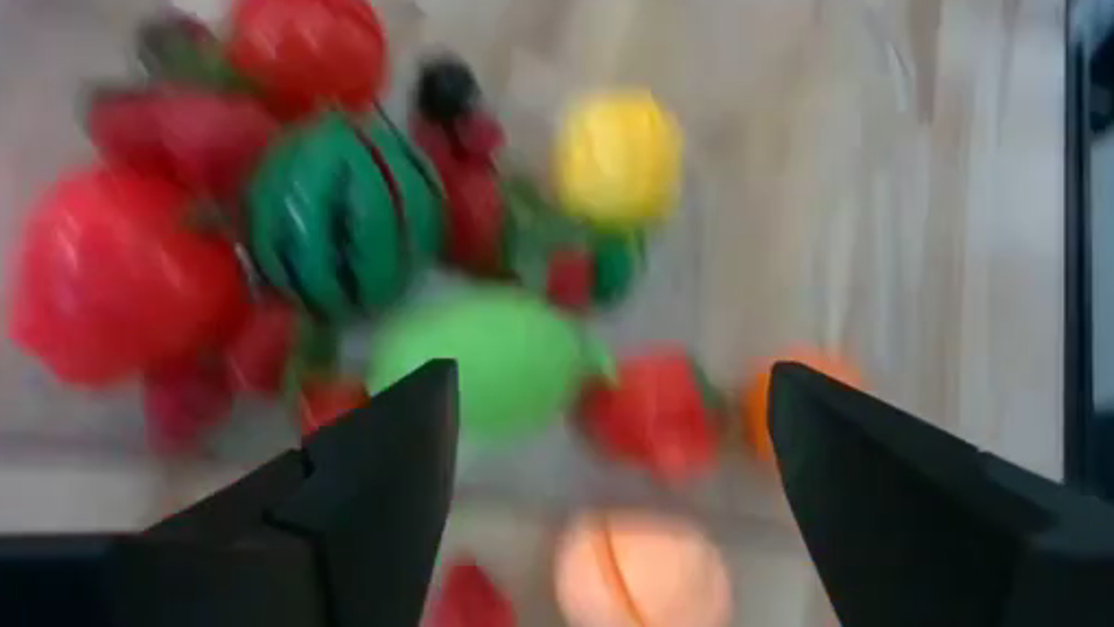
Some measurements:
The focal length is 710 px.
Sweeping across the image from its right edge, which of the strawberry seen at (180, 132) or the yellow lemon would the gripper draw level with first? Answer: The yellow lemon.
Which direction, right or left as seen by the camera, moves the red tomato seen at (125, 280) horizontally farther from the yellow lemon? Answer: Left.
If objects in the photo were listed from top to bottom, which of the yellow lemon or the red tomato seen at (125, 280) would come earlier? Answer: The yellow lemon.
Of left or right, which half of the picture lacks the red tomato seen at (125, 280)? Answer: Right.
